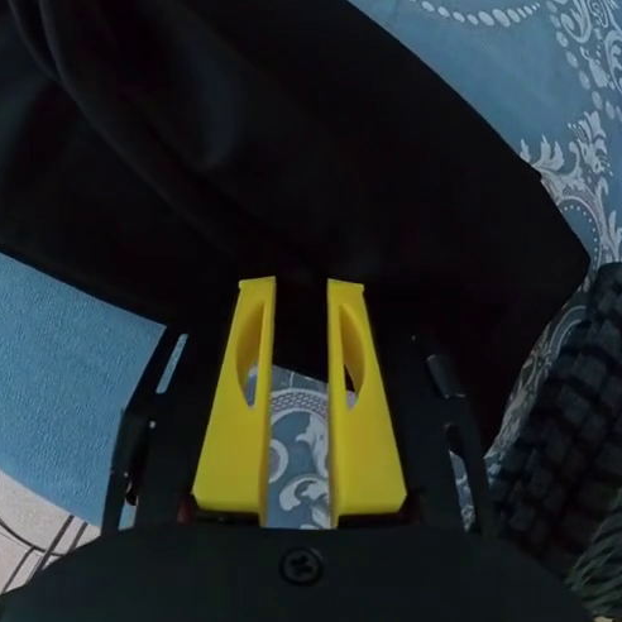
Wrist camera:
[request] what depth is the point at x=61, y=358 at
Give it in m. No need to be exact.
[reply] Roughly 0.17 m from the viewpoint.
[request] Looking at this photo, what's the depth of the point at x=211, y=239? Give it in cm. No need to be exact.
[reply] About 17 cm from the camera.
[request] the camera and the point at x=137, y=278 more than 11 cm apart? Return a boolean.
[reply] true
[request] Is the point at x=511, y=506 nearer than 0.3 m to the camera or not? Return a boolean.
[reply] true
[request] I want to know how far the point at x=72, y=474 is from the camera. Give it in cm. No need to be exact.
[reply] 17 cm, roughly.
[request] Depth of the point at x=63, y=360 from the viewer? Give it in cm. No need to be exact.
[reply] That's 17 cm.
